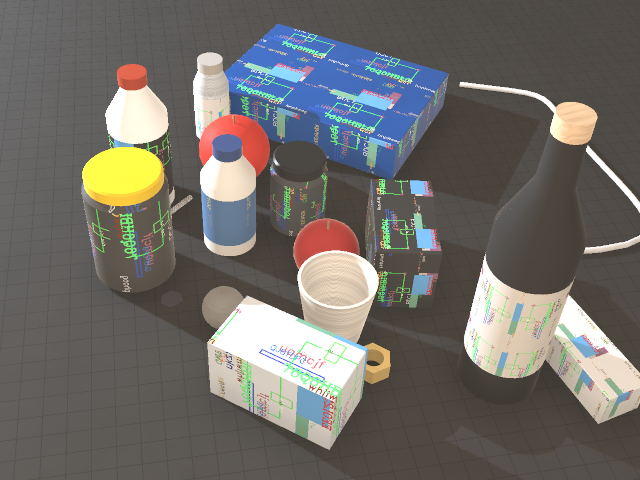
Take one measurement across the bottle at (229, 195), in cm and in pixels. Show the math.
Actual span ≈ 5.5 cm
Edge pixels: (201, 195), (255, 195)
Span in the image = 255 - 201 = 54 px
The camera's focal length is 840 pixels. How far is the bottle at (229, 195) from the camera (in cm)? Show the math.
Depth = focal length × actual span / span in the image = 840 × 5.5 / 54 = 85.6 cm
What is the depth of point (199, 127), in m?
1.053
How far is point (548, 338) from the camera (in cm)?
73.8
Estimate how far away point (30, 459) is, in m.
0.722
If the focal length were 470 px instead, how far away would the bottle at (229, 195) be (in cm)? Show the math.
Depth = focal length × actual span / span in the image = 470 × 5.5 / 54 = 47.9 cm
